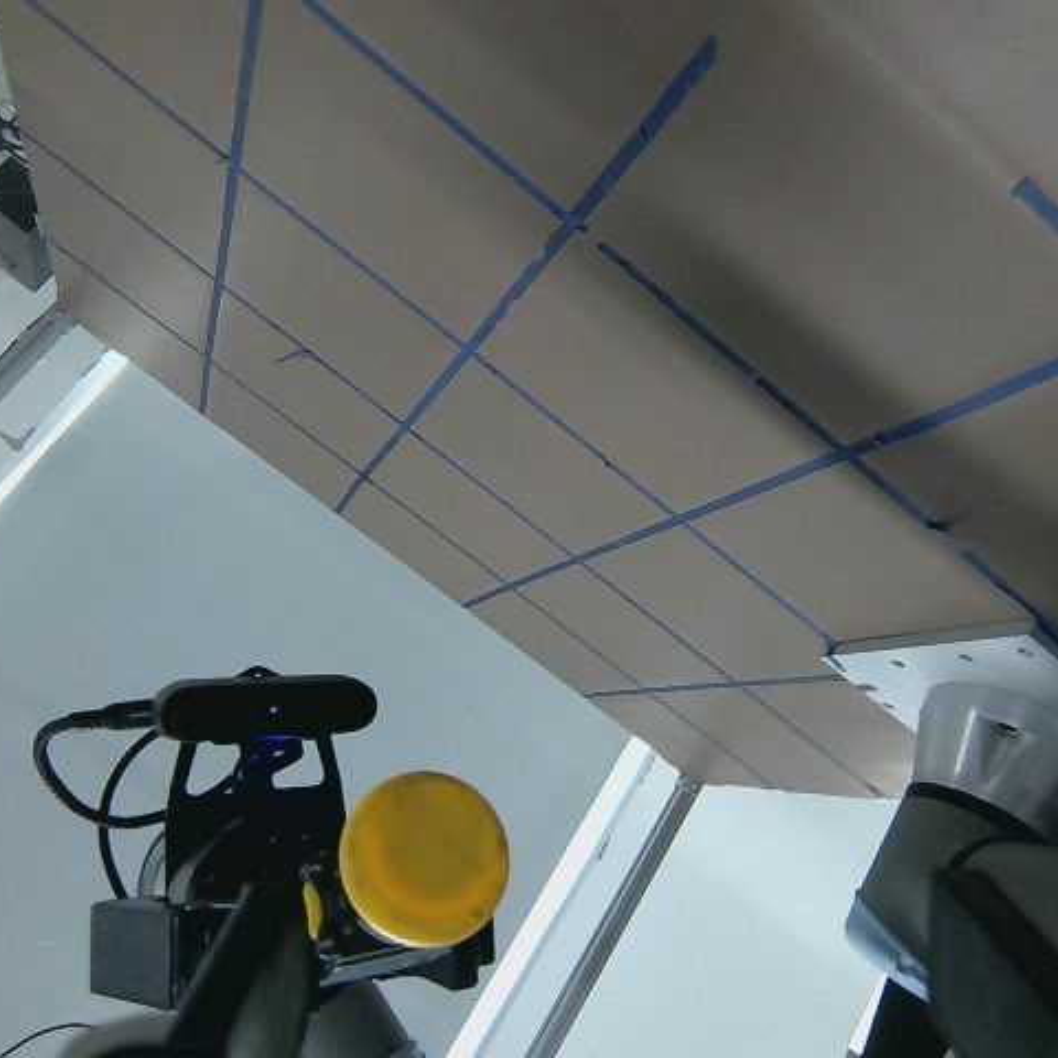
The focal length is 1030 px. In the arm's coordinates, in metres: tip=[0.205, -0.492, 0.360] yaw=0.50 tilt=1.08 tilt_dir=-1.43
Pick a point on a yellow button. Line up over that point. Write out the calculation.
Yellow button: at (426, 860)
Going straight down, the gripper lands: above the picture
Gap right in the picture ≈ -0.042 m
Gap up in the picture ≈ -0.073 m
Picture right, in the arm's axes = (cos(yaw), sin(yaw)) = (cos(0.50), sin(0.50)) = (0.878, 0.479)
Picture up, in the arm's axes = (-sin(yaw), cos(yaw)) = (-0.479, 0.878)
Move = gap right × picture right + gap up × picture up = -0.042 × (0.878, 0.479) + (-0.073) × (-0.479, 0.878) = (-0.002, -0.084) m
New position = tip + move = (0.205, -0.492) + (-0.002, -0.084) = (0.203, -0.576) m
Distance to move = √((-0.002)² + (-0.084)²) = 0.084 m
Lined up before the move (within 0.02 m)? 0.084 ≥ 0.02, so no
